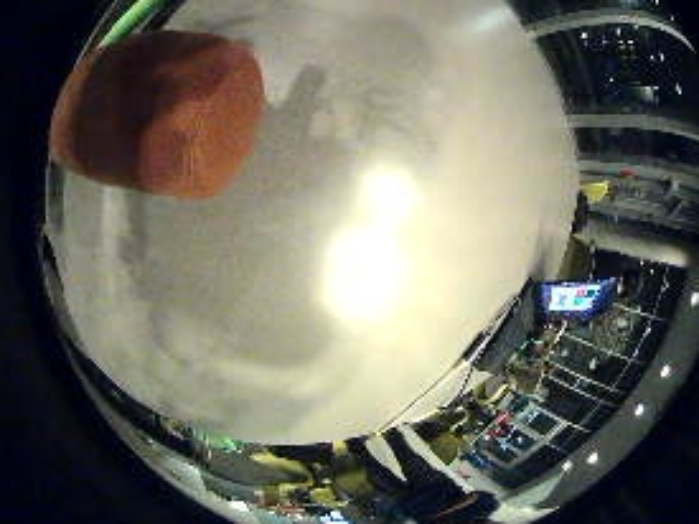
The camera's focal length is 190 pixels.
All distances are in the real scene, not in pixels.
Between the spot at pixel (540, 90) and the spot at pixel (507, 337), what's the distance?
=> 60.9 cm
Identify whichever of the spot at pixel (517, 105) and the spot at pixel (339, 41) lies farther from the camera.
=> the spot at pixel (517, 105)
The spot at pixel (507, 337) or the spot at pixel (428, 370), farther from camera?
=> the spot at pixel (507, 337)
